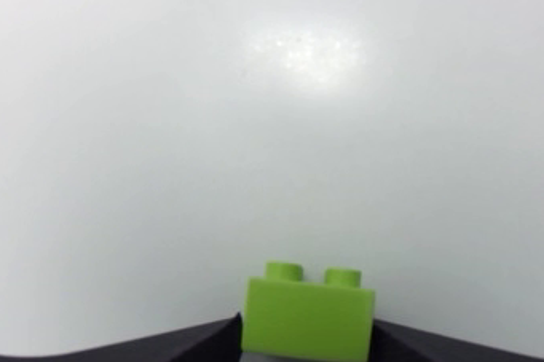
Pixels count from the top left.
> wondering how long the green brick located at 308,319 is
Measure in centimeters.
about 3.3 cm
